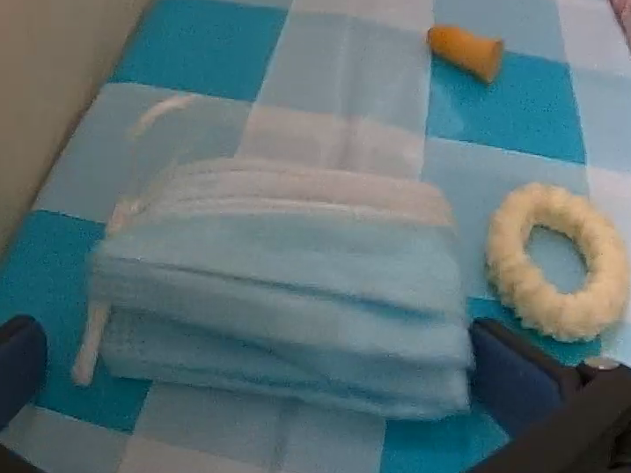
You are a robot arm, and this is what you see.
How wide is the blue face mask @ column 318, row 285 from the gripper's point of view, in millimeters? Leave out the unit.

52

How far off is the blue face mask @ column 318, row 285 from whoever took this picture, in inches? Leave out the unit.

5.2

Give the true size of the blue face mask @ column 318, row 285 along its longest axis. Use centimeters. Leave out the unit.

8.1

